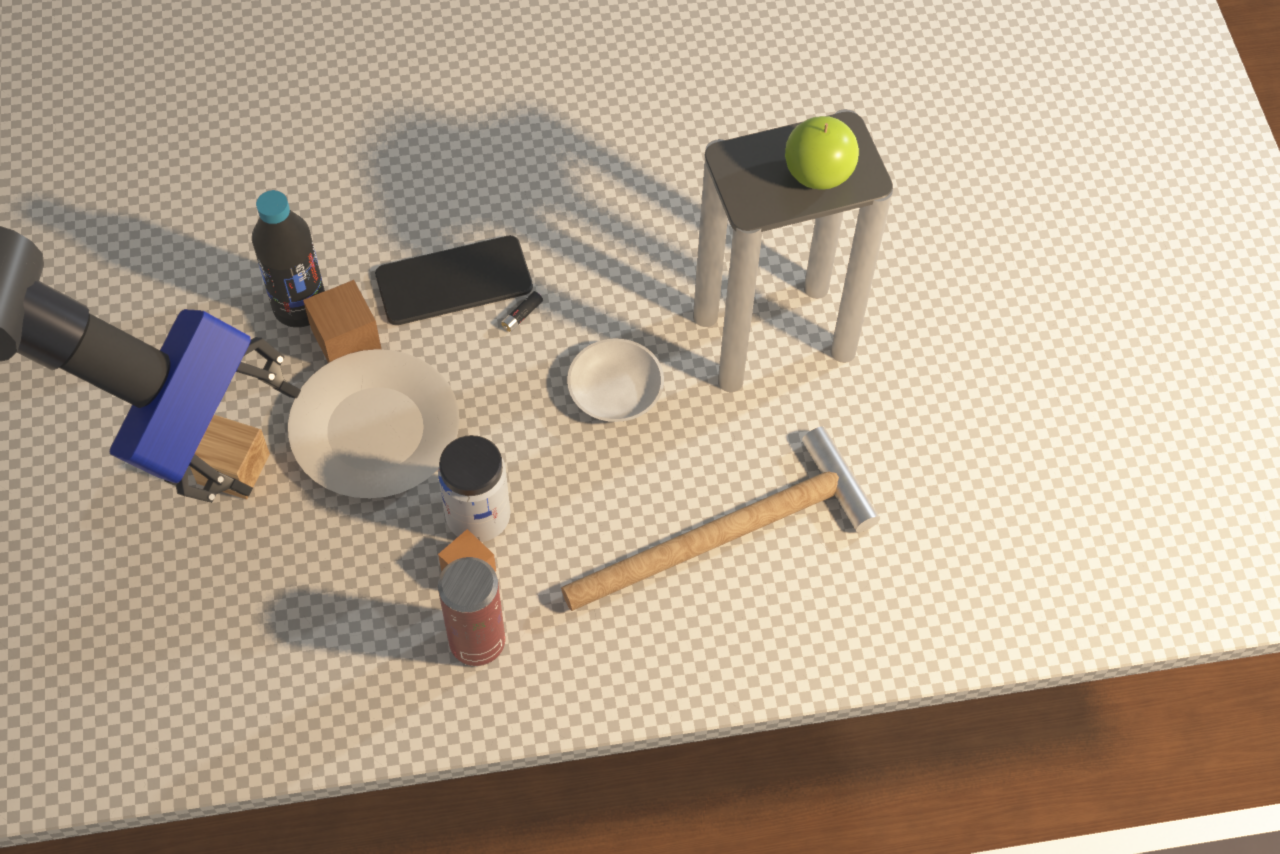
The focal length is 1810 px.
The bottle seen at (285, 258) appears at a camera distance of 1.8 m.
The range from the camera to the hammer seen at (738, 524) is 1.7 m.
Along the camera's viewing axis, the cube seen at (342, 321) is 1.8 m out.
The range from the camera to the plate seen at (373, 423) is 1.8 m.
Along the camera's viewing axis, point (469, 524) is 1.7 m out.
